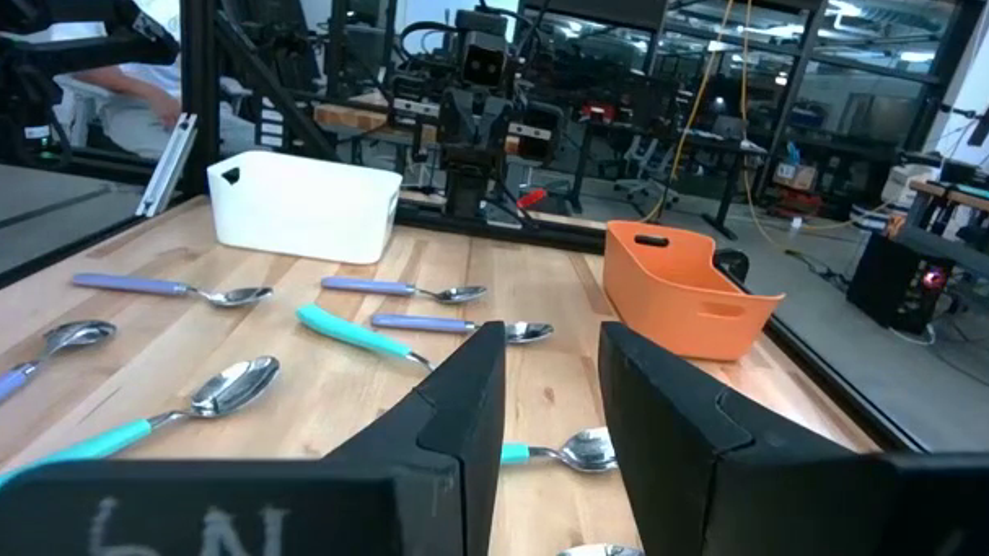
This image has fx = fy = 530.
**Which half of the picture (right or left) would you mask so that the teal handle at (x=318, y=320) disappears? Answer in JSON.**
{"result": "left"}

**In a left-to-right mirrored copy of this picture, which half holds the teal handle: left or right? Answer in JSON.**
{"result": "right"}

